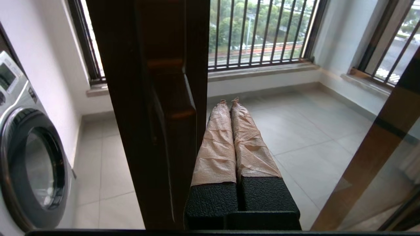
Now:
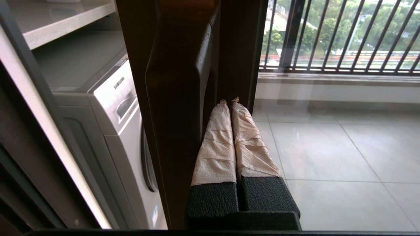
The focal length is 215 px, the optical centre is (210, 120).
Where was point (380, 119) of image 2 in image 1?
[267, 103]
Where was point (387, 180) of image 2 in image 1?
[277, 152]
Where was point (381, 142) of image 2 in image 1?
[270, 122]
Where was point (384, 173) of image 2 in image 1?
[274, 147]
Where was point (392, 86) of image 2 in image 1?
[270, 74]
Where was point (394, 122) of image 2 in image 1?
[277, 103]
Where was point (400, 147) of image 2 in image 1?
[283, 123]
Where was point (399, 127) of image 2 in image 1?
[281, 106]
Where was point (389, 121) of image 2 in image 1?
[274, 103]
